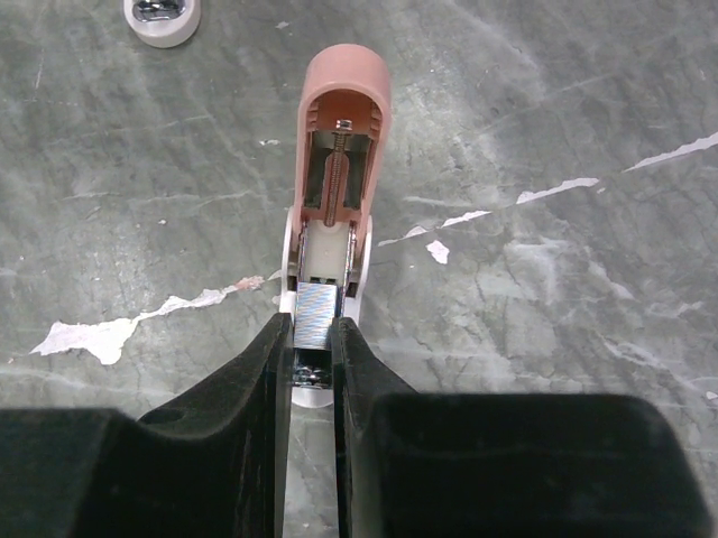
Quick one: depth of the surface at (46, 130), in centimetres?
18.0 centimetres
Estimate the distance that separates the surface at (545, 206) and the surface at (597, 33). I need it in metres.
0.070 metres
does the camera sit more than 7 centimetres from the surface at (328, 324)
Yes
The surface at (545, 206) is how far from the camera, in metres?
0.179 metres
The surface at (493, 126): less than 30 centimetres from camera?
Yes
